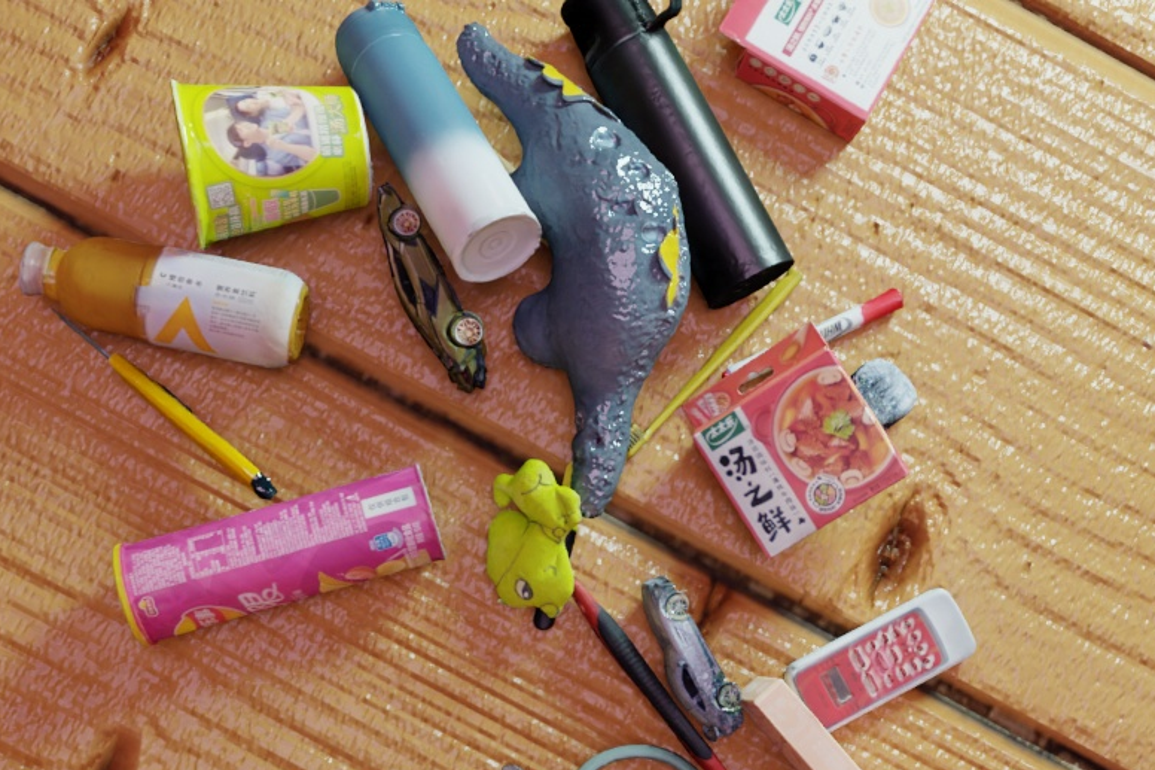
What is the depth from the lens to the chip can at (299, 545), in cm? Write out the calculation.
Opposite edges: (117, 595), (432, 507)
Physical size parallel to the image plane ≈ 22.1 cm
Apparent size = √((432 − 117)² + (595 − 507)²) = 327 px
Focal length ≈ 1370 px
Distance = focal length × physical size ÷ apparent size = 1370 × 22.1 ÷ 327 = 92.6 cm
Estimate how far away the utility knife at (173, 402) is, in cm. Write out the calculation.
Opposite edges: (58, 312), (274, 498)
Physical size parallel to the image plane ≈ 19.6 cm
Apparent size = √((274 − 58)² + (498 − 312)²) = 285 px
Distance = focal length × physical size ÷ apparent size = 1370 × 19.6 ÷ 285 = 94.2 cm
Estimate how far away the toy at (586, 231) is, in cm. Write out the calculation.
Opposite edges: (490, 34), (587, 516)
Physical size parallel to the image plane ≈ 33.8 cm
Apparent size = √((587 − 490)² + (516 − 34)²) = 492 px
Distance = focal length × physical size ÷ apparent size = 1370 × 33.8 ÷ 492 = 94.1 cm
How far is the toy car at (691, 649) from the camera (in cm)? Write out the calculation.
Opposite edges: (643, 583), (731, 734)
Physical size parallel to the image plane ≈ 12.1 cm
Apparent size = √((731 − 643)² + (734 − 583)²) = 175 px
Distance = focal length × physical size ÷ apparent size = 1370 × 12.1 ÷ 175 = 94.7 cm
